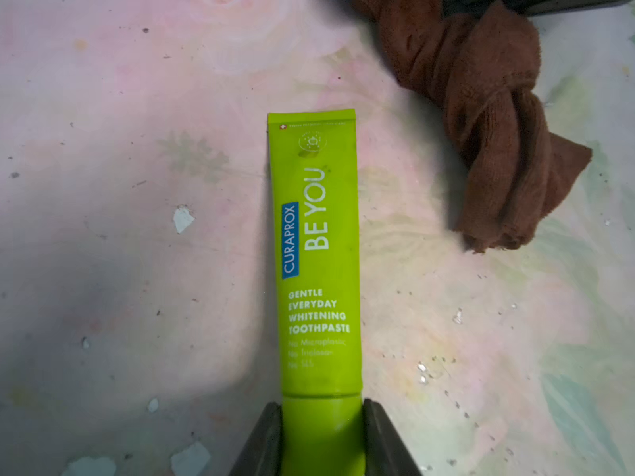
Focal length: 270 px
If the image were flipped top to bottom before planning, on which side, left or right, would the brown cloth at pixel x=469, y=62 appear?
[A] left
[B] right
Answer:
[B] right
In normalised coordinates running from -1 at the left edge to +1 at the right edge, is the brown cloth at pixel x=469, y=62's horizontal coordinate positive or negative?
[A] positive
[B] negative
Answer:
[A] positive
